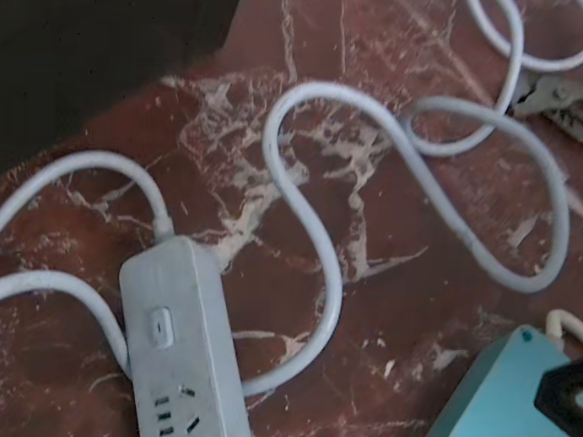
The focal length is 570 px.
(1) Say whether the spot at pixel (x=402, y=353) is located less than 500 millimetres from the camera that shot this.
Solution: yes
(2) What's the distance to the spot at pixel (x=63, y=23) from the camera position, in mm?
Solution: 250
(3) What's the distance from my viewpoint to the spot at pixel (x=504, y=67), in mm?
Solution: 495
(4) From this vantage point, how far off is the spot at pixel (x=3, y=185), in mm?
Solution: 297
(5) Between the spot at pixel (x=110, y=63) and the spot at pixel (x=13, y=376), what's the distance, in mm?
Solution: 161
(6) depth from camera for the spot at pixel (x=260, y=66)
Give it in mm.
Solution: 407
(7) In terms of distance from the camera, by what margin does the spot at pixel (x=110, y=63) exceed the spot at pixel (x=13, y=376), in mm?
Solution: 56
